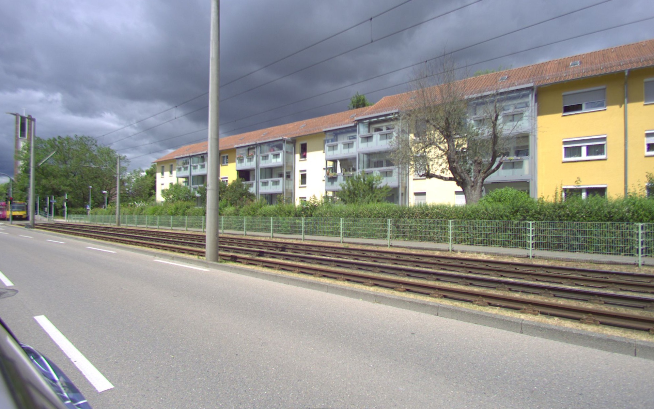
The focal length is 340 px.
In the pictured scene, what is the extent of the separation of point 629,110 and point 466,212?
11682mm

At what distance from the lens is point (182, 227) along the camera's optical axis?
101ft

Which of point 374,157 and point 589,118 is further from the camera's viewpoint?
point 374,157

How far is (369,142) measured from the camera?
25174 mm

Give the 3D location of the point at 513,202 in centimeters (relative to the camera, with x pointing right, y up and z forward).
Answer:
(748, 2, 1327)

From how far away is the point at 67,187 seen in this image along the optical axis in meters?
69.5

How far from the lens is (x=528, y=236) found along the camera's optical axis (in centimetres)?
1256

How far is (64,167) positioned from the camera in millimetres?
68837

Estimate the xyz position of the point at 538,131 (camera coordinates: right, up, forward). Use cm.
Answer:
(1279, 414, 2005)

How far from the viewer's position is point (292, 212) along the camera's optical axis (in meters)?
21.1

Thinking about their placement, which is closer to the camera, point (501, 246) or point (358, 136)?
point (501, 246)

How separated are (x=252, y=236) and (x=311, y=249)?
6959 millimetres

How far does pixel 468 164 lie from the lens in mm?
15880

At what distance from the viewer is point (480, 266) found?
8.72 meters

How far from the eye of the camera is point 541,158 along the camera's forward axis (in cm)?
1993

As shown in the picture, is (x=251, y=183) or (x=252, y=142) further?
(x=252, y=142)

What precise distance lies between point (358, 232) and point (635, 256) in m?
10.6

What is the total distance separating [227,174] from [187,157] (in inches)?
263

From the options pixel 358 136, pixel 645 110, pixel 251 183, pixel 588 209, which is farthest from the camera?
pixel 251 183

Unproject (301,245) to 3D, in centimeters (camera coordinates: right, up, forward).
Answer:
(-91, -186, 1523)

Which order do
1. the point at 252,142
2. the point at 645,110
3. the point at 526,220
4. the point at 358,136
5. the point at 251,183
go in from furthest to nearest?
the point at 252,142 > the point at 251,183 > the point at 358,136 > the point at 645,110 > the point at 526,220

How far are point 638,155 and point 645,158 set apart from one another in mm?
314

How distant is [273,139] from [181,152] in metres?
24.2
